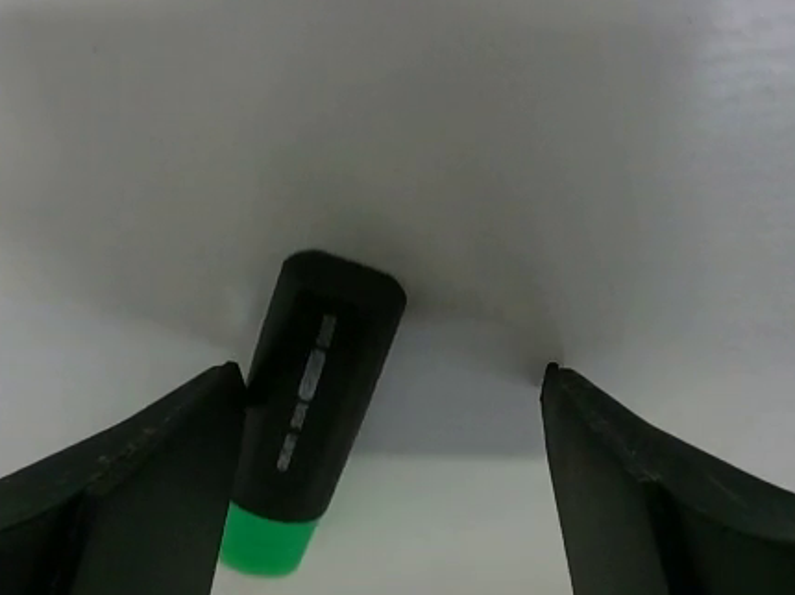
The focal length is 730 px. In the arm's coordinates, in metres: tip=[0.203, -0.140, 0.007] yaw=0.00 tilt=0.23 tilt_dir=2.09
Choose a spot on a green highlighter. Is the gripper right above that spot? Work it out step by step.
Green highlighter: pixel (309, 401)
Spot straight below the gripper: (394, 360)
Error right in the image ≈ -0.015 m
Error up in the image ≈ -0.001 m
Image right, in the arm's axes = (cos(yaw), sin(yaw)) = (cos(0.00), sin(0.00)) = (1.000, 0.000)
Image up, in the arm's axes = (-sin(yaw), cos(yaw)) = (0.000, 1.000)
Move = error right · image right + error up · image up = -0.015 · (1.000, 0.000) + (-0.001) · (0.000, 1.000) = (-0.015, -0.001) m
Goal = tip + move = (0.203, -0.140) + (-0.015, -0.001) = (0.188, -0.141) m
Length of the move = √((-0.015)² + (-0.001)²) = 0.015 m
Lined up (within 0.02 m)? 0.015 < 0.02, so yes
